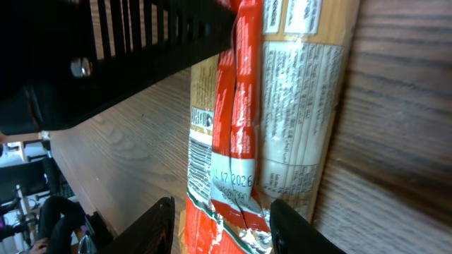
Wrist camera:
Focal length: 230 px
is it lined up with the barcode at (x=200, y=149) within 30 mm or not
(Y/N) Y
